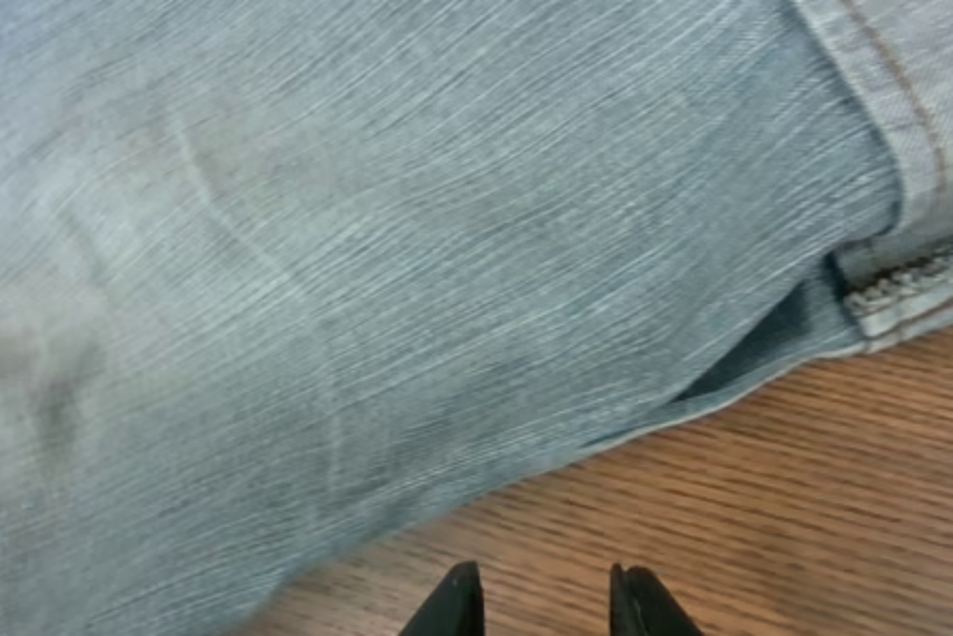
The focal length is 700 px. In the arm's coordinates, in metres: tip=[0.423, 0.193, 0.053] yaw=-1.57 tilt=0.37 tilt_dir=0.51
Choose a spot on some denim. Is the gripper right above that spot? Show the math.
Denim: pixel (362, 228)
Where the gripper would land: (616, 471)
Error right in the image ≈ -0.058 m
Error up in the image ≈ 0.054 m
Image right, in the arm's axes = (cos(yaw), sin(yaw)) = (cos(-1.57), sin(-1.57)) = (0.001, -1.000)
Image up, in the arm's axes = (-sin(yaw), cos(yaw)) = (1.000, 0.001)
Move = error right × image right + error up × image up = -0.058 × (0.001, -1.000) + 0.054 × (1.000, 0.001) = (0.054, 0.058) m
Goal = tip + move = (0.423, 0.193) + (0.054, 0.058) = (0.477, 0.251) m
Length of the move = √(0.054² + 0.058²) = 0.079 m
Lined up (within 0.02 m)? 0.079 ≥ 0.02, so no
